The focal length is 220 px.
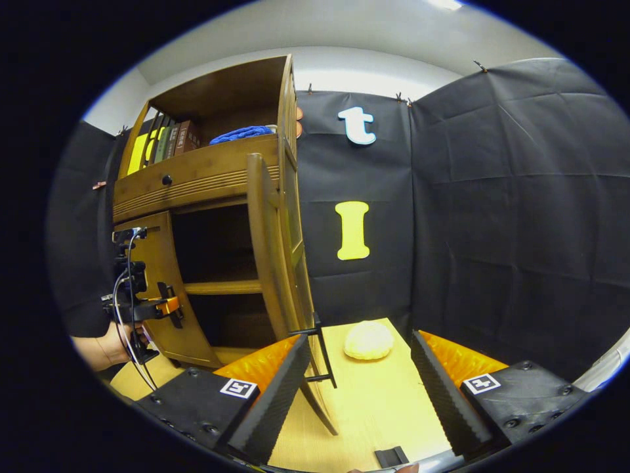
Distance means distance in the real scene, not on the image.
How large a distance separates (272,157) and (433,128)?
1.072 ft

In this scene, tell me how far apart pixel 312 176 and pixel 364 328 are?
28.0 cm

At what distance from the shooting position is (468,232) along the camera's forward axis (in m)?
0.252

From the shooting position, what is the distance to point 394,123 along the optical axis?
34.9 centimetres

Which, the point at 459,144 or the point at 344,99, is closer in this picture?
the point at 459,144

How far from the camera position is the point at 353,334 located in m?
0.254

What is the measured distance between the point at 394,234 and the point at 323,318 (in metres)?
0.225

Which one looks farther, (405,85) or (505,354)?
(405,85)

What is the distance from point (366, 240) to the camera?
364 millimetres

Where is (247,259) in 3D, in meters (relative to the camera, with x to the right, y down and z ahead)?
(-0.093, 0.035, 0.278)

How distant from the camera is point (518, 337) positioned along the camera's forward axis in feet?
0.485

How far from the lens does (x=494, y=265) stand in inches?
8.16

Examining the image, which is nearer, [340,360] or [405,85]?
[340,360]

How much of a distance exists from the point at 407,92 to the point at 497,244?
0.423 m

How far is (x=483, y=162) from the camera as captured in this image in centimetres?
20.8

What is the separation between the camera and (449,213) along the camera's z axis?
285 mm

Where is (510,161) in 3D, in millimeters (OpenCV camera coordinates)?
(240, -115, 163)

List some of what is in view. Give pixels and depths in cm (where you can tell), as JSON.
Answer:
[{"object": "pale wooden floor", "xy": [374, 401]}, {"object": "cabinet", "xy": [197, 177], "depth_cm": 13.9}]
